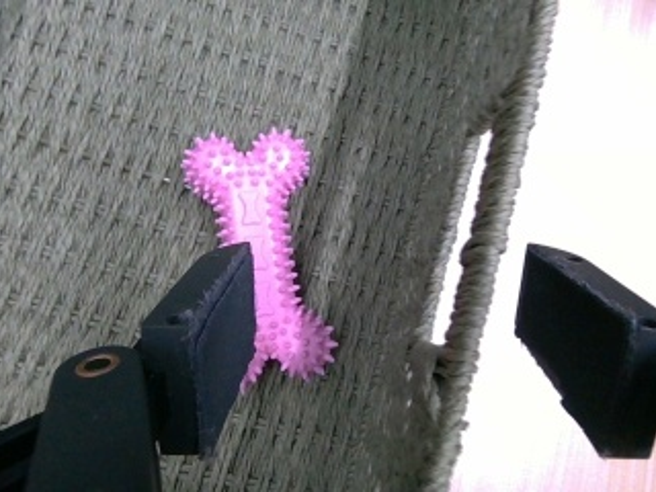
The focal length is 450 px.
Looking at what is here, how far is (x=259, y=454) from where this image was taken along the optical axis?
0.215 meters

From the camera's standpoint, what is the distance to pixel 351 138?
0.781 feet

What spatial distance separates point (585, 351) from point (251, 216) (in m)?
0.151

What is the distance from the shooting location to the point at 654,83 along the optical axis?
26.5cm

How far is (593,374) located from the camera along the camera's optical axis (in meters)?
0.076

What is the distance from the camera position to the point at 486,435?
9.05 inches

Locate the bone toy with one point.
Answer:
(257, 255)

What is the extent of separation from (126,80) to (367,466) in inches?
8.59

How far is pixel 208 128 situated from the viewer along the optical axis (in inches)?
9.13

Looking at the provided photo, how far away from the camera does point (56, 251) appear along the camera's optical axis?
0.719ft

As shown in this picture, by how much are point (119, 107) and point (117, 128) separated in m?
0.011

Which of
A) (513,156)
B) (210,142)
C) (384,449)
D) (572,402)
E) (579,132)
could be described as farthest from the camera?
(579,132)

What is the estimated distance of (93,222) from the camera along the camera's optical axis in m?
0.223

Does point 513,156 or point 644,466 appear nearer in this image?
point 513,156

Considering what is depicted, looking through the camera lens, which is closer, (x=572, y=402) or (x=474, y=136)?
(x=572, y=402)

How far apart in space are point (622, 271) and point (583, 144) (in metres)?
0.078

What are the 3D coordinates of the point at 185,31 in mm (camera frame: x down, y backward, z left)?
(-113, -237, 75)

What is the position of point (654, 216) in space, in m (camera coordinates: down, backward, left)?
(-0.018, -0.254, -0.195)
